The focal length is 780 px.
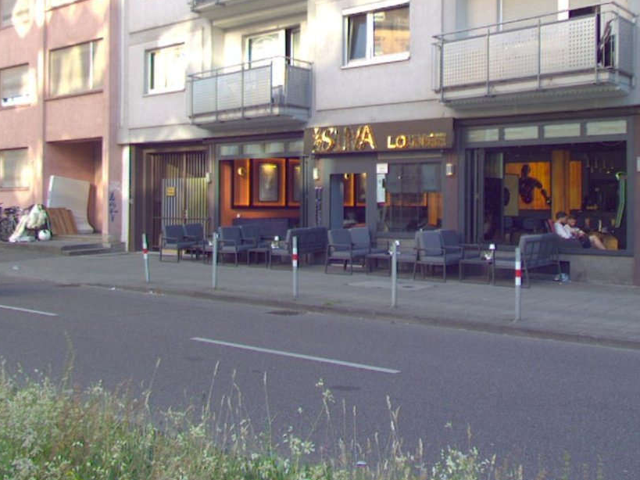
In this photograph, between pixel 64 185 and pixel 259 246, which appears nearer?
pixel 259 246

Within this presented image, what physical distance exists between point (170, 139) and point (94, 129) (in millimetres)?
3492

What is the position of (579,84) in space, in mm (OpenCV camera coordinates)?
(4351, -2541, 12868)

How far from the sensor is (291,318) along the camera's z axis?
11579 mm

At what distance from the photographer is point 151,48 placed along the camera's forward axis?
21990 millimetres

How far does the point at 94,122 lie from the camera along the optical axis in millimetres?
23657

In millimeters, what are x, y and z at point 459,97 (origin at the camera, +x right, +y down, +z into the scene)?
(2660, -2648, 14698)

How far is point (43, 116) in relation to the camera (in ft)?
83.5

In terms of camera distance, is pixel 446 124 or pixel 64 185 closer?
pixel 446 124

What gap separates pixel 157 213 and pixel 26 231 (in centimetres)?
456

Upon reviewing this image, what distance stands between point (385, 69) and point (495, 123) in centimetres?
282

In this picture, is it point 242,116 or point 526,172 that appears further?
point 526,172

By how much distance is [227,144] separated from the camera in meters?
20.4

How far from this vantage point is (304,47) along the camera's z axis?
1882 centimetres

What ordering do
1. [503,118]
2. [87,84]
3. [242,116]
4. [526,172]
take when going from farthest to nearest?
[87,84], [526,172], [242,116], [503,118]

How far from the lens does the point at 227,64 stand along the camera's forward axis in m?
20.7

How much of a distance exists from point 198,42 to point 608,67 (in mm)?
11323

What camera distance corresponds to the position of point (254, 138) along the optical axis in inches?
769

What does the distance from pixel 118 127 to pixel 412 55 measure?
35.1ft

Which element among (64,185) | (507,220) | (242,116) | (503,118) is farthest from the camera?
(64,185)

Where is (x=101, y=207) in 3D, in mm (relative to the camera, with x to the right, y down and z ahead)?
(-7469, -1077, 26717)

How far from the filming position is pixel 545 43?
13211 mm

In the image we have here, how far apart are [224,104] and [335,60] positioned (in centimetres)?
308
